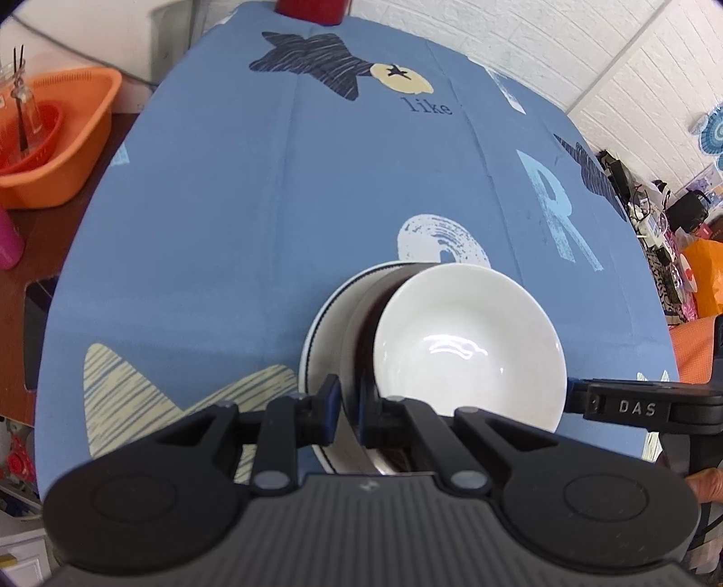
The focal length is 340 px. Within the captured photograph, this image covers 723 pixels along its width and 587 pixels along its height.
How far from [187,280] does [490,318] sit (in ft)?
0.657

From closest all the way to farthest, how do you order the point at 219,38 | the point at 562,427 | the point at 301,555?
the point at 301,555, the point at 562,427, the point at 219,38

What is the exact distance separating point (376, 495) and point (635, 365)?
0.492 m

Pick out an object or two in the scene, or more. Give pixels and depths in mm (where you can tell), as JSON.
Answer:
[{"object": "blue printed counter", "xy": [280, 235], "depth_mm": 251}, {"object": "white bowl", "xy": [469, 342], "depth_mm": 190}, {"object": "orange basin", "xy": [68, 149]}, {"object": "steel bowl", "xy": [357, 324]}]

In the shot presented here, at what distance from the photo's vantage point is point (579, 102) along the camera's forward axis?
0.709 metres

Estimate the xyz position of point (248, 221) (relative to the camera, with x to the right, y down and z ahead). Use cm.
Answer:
(-9.7, -6.1, 24.6)

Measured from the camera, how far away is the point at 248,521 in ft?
0.151

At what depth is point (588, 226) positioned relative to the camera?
456 millimetres

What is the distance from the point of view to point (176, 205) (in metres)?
0.228

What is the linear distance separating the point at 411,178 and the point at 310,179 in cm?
10.9

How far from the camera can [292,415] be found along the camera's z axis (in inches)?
3.60

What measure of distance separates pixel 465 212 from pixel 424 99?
0.717 ft

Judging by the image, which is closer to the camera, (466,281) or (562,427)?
(466,281)

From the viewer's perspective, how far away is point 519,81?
68.0cm

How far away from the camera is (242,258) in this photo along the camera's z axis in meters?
0.232

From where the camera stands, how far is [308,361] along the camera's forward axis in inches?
6.65

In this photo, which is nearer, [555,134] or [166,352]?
[166,352]

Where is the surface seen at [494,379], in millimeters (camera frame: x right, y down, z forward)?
(71, 47, 186)
